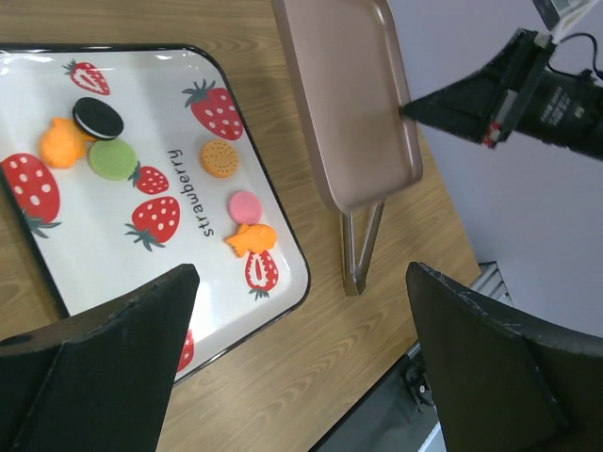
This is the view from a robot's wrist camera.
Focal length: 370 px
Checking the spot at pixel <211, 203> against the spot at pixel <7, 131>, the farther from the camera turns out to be the spot at pixel <211, 203>.
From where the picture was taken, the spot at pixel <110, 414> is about 9 centimetres away.
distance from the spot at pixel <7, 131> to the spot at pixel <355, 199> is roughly 32 centimetres
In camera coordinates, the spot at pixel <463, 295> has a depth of 11 centimetres.
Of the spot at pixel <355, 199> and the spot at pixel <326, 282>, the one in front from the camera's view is the spot at pixel <355, 199>.
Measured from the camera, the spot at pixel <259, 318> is 43 centimetres away.
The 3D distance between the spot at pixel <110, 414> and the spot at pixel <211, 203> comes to 36 centimetres.
